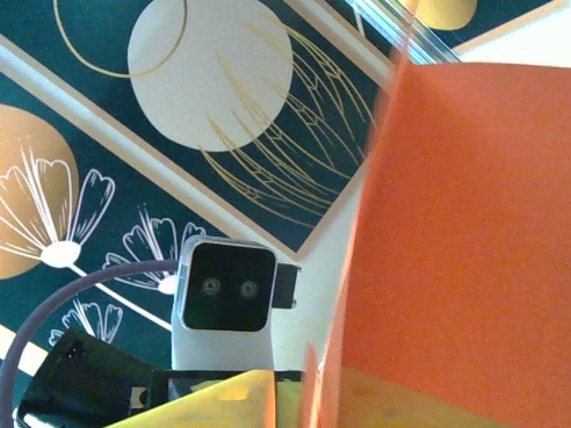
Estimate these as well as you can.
how far away is the spot at pixel (362, 396) from the camera in this shot
~0.076 m
how far away is the spot at pixel (341, 186) from the camera in this shot
~0.765 m
how far away is the spot at pixel (558, 14) from the camera in this shot
~0.541 m
how far away is the spot at pixel (131, 128) from the camera in this shot
~0.694 m
